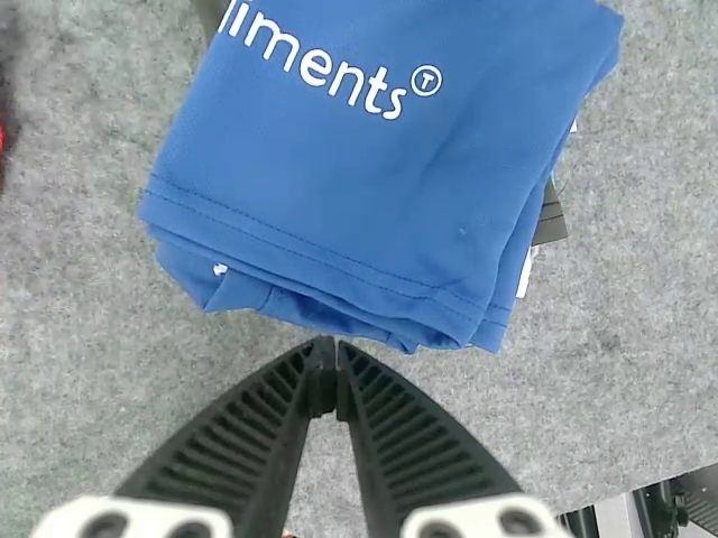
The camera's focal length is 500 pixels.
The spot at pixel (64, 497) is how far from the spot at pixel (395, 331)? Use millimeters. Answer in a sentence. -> The distance separating the spot at pixel (395, 331) and the spot at pixel (64, 497) is roughly 200 mm.
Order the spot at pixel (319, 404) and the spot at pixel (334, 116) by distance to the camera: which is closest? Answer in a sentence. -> In the depth comparison of the spot at pixel (319, 404) and the spot at pixel (334, 116), the closer one is the spot at pixel (319, 404).
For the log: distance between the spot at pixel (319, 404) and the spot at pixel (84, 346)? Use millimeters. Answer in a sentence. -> The distance from the spot at pixel (319, 404) to the spot at pixel (84, 346) is 187 mm.
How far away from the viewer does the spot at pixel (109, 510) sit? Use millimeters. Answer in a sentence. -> Seen from the camera, the spot at pixel (109, 510) lies at a depth of 71 mm.
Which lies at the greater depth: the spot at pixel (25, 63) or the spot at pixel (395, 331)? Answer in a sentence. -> Of the two, the spot at pixel (25, 63) and the spot at pixel (395, 331), the farther is the spot at pixel (25, 63).
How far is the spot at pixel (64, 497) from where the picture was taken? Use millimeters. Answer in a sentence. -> The spot at pixel (64, 497) is at a depth of 262 mm.
